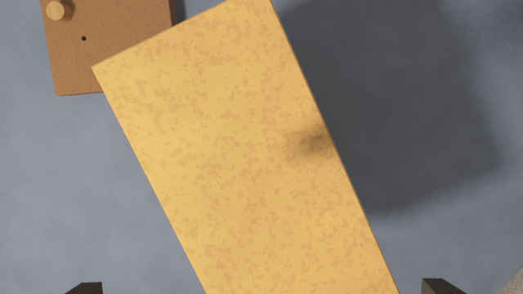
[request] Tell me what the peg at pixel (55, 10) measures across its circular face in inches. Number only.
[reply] 0.6
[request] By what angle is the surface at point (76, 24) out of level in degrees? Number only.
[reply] 0
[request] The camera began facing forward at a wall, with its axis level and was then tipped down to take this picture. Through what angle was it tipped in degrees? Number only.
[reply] 82
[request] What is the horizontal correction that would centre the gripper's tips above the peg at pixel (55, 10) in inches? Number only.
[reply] 8.6
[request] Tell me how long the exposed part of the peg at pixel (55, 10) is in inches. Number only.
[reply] 0.6
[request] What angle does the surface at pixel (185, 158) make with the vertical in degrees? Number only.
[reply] 90
